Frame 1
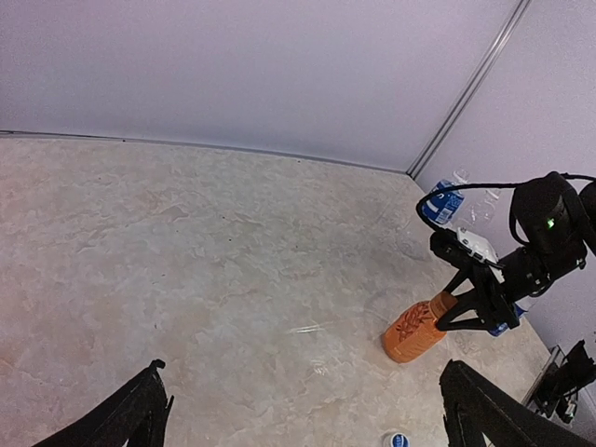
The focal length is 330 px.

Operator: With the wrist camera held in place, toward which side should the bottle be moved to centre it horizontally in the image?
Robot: left
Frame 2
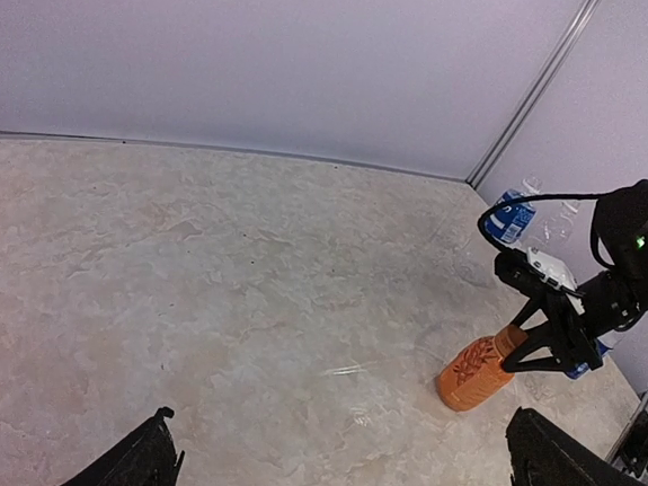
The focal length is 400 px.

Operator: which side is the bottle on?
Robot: right
